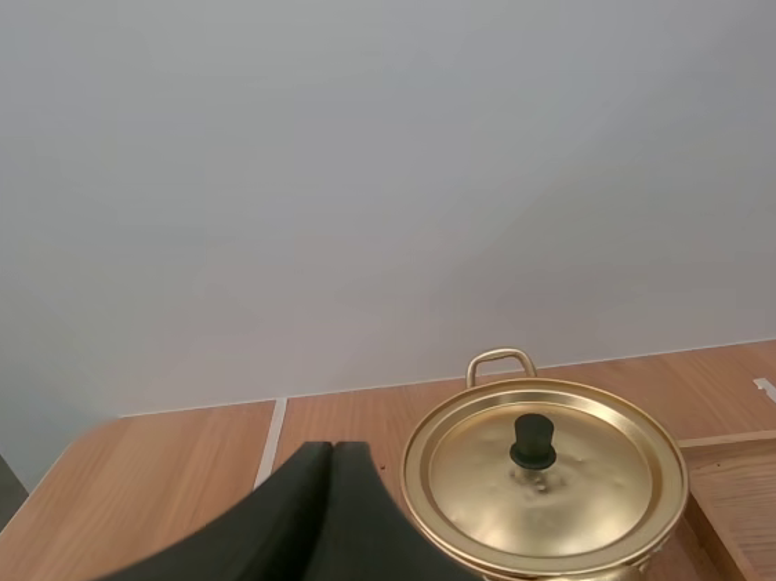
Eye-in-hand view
> Which side of the photo is the round black knob located at column 530, row 451 on, left or right?
right
> Does the right side of the frame lie nearer to the pot located at column 546, row 483 than the left side does?
yes
